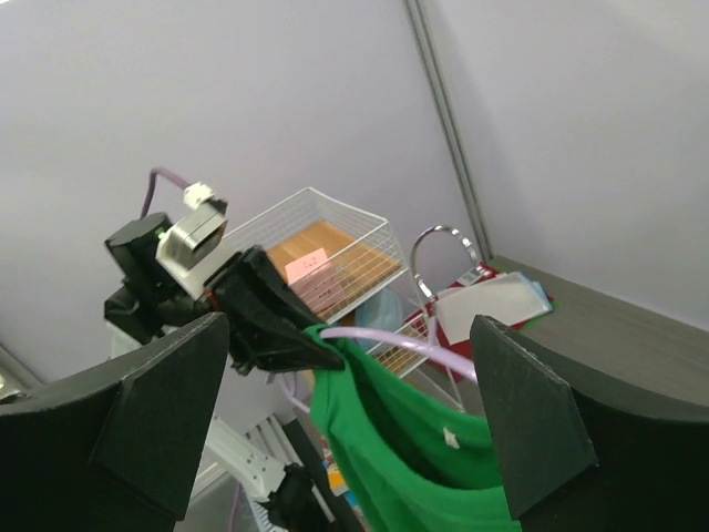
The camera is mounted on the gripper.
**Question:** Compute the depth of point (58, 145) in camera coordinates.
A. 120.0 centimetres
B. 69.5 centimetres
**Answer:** B

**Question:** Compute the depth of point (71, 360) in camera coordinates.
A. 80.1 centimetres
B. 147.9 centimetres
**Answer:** A

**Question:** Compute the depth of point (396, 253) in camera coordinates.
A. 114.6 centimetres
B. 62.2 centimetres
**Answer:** B

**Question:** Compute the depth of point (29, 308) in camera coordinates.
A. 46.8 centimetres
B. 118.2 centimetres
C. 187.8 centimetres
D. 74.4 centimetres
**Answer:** D

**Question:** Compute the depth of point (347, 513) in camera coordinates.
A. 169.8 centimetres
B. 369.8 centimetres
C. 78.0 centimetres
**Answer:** C

